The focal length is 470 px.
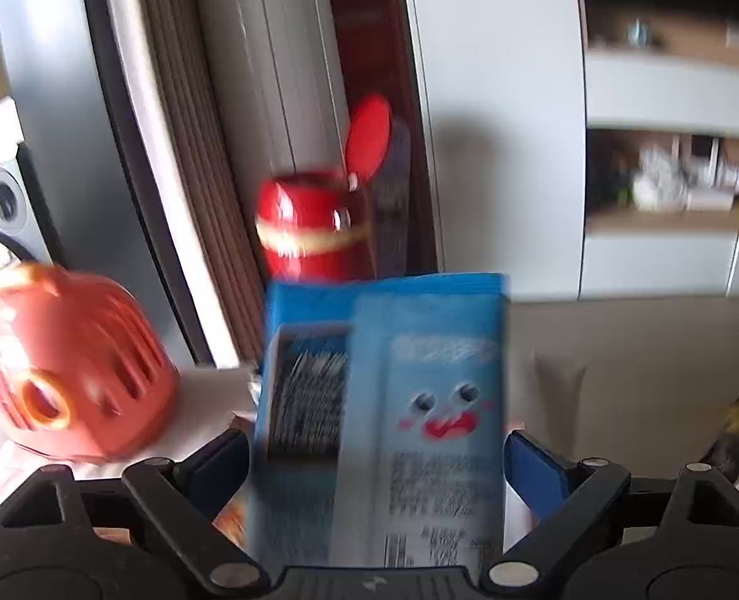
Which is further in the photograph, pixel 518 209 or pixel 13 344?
pixel 518 209

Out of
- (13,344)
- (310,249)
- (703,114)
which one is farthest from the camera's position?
(703,114)

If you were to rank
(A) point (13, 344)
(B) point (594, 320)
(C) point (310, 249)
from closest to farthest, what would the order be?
(A) point (13, 344) → (C) point (310, 249) → (B) point (594, 320)

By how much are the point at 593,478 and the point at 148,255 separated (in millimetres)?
1129

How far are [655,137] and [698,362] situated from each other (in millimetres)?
751

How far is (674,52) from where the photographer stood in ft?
3.413

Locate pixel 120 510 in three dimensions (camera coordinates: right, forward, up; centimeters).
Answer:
(-4.7, 7.4, -3.9)

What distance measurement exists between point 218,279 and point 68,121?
55.0cm

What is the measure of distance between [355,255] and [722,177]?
142.2cm

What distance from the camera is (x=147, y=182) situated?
97.4 centimetres

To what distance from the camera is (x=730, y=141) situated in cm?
127.8

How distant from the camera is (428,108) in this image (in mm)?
1208

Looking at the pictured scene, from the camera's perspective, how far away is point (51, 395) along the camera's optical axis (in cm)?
31.5

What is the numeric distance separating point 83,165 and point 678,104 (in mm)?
1557

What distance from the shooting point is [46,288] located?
33.3cm

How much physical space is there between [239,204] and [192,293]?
0.909 ft

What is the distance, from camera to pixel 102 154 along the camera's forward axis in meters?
0.918

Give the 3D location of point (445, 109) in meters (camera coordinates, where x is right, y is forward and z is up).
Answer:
(0.205, 1.199, 0.518)

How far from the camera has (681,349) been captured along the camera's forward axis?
1.170 m

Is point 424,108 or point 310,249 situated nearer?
point 310,249

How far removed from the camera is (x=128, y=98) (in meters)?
0.878

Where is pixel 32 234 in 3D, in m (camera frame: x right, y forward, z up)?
(-0.901, 1.024, 0.188)

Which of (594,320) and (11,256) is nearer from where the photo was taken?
(11,256)
